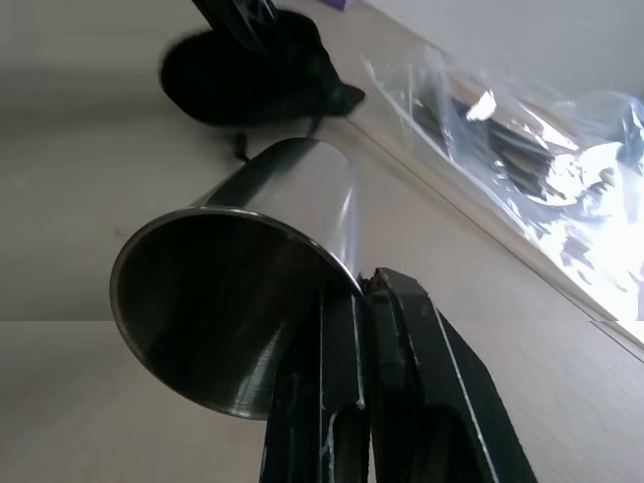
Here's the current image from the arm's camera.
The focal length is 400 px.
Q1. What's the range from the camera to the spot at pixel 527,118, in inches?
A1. 15.3

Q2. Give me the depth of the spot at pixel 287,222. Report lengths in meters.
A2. 0.074

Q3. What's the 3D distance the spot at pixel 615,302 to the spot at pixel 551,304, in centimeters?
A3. 6.0

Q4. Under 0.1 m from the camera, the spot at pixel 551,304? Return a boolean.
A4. False

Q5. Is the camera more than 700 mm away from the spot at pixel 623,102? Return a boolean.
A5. False

